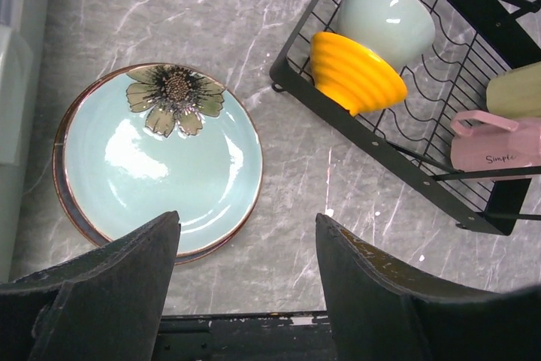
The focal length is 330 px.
<question>For the quickest grab of the pink handle, should the gripper parked at the right or left edge of the picture be used?</question>
<answer>right</answer>
<question>When the gripper slides sideways to push the pink handle, which side of the gripper leads, right or left, from the camera's view?</question>
<answer>right</answer>
